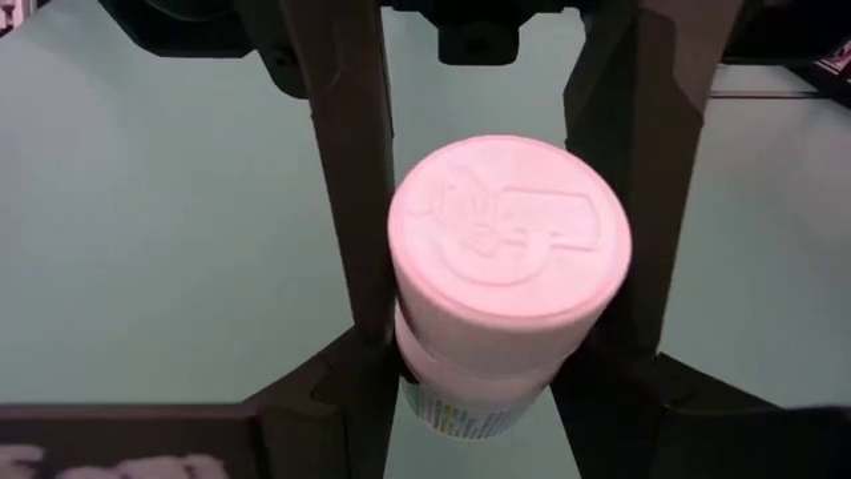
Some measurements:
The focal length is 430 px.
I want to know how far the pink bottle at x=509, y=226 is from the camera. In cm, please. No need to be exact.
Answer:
6
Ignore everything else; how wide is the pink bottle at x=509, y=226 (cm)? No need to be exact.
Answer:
3
